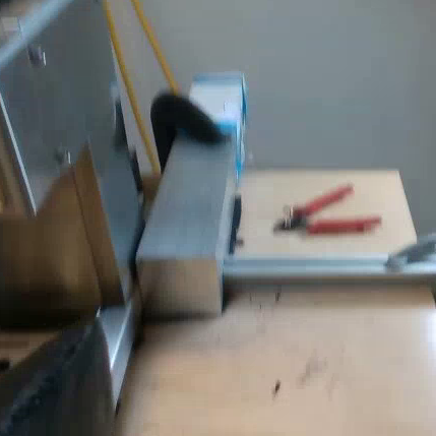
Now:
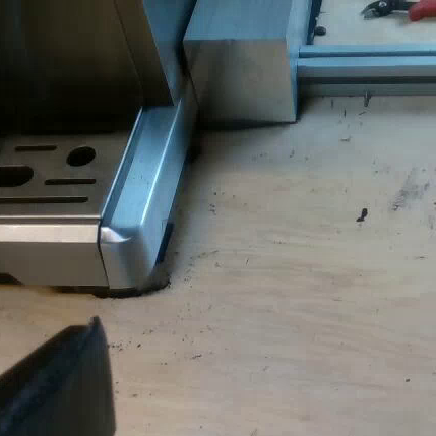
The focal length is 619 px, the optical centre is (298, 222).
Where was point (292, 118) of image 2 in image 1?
[218, 310]
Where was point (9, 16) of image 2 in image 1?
[2, 241]
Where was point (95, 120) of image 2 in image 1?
[60, 318]
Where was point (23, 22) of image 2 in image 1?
[13, 246]
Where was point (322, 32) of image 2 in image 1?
[241, 241]
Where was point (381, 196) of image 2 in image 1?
[290, 372]
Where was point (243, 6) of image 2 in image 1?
[182, 228]
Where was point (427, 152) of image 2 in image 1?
[325, 337]
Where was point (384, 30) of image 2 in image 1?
[289, 240]
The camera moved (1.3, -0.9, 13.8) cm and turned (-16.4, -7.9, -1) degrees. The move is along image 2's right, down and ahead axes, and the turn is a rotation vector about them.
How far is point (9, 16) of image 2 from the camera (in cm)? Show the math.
Same point in image 1: (2, 241)
Lens distortion: small
With the camera's turn undone = (2, 241) rotated by (16.4, 7.9, 1) degrees = (95, 60)
Shift in x = 95 - 9 = 86 px
Pixels from centre = 95 - 298 = -203 px
Depth = (focal length × move right - pixels from centre × move ahead) / shift = (619 × 1.3 - (-203) × 13.8) / 86 = (804.7 - (-2801.4)) / 86 = 3606.1 / 86 = 41.9 cm
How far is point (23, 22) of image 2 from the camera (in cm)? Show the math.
Same point in image 1: (13, 246)
Lens distortion: small
With the camera's turn undone = (13, 246) rotated by (16.4, 7.9, 1) degrees = (106, 65)
Shift in x = 106 - 23 = 83 px
Pixels from centre = 106 - 298 = -192 px
Depth = (focal length × move right - pixels from centre × move ahead) / shift = (619 × 1.3 - (-192) × 13.8) / 83 = (804.7 - (-2649.6)) / 83 = 3454.3 / 83 = 41.6 cm
